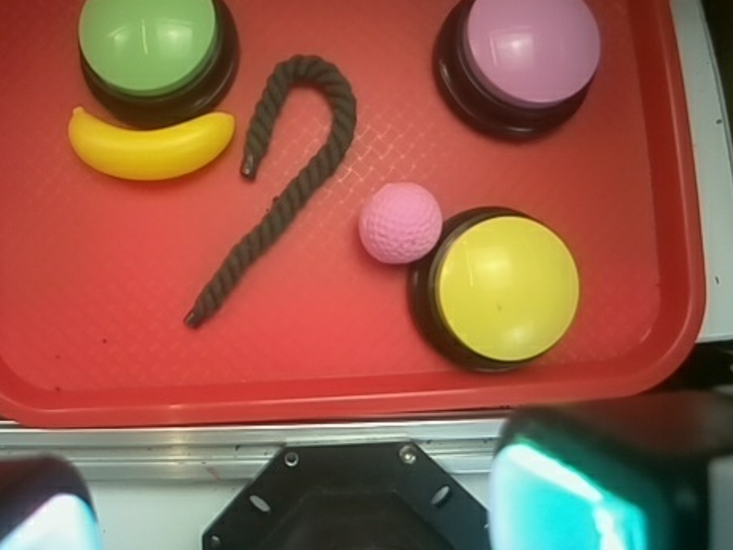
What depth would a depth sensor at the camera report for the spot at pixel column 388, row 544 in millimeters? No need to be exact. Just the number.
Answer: 200
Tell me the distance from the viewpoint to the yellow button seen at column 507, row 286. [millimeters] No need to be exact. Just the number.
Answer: 264
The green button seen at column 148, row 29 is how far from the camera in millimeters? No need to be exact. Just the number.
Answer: 245
